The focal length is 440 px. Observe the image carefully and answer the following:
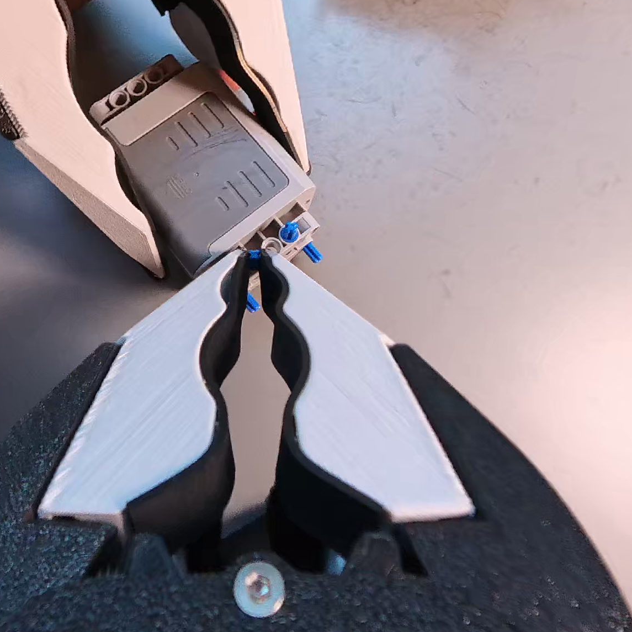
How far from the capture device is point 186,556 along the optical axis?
15.7cm

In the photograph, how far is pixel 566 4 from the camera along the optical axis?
0.737ft

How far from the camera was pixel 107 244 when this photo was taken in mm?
173

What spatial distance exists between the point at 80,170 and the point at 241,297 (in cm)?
6.3

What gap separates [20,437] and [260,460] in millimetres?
111

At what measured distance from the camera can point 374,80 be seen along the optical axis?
0.20m

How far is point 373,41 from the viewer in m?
0.21

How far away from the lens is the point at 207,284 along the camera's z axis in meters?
0.11

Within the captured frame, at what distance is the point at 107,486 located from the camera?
0.210ft

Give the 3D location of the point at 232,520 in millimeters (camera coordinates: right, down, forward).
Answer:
(-33, 76, 165)

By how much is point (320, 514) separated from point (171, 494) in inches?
0.94

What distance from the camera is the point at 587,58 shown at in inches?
8.71

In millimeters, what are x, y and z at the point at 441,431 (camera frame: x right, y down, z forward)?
(20, 20, 81)

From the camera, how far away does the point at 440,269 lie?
0.19 m

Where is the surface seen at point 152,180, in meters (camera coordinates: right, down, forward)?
(-0.058, -0.048, 0.148)
